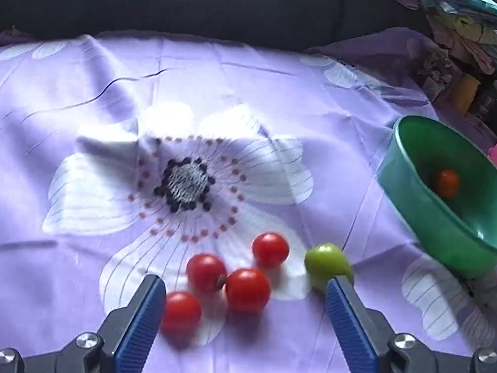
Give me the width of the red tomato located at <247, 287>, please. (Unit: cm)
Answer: It measures about 3.0 cm.
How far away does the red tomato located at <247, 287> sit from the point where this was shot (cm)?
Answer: Close to 19.1 cm.
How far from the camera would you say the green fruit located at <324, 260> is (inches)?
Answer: Somewhere near 8.5 in.
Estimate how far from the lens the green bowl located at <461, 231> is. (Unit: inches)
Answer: Depth: 8.0 in.
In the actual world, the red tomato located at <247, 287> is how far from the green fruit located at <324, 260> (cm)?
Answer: Roughly 6.2 cm in a straight line.
